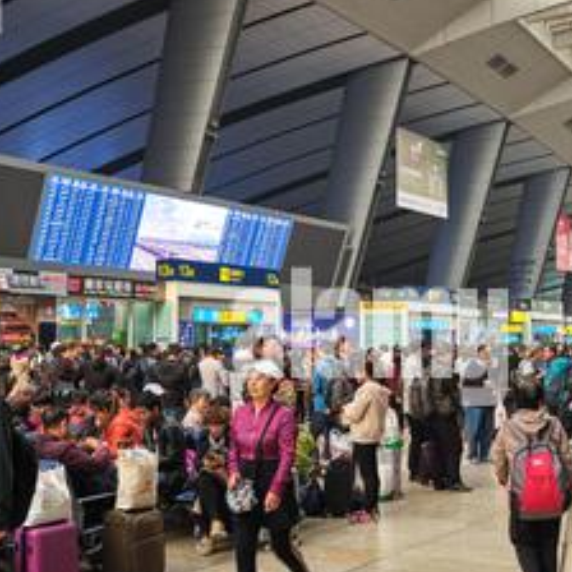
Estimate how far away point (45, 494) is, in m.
5.27
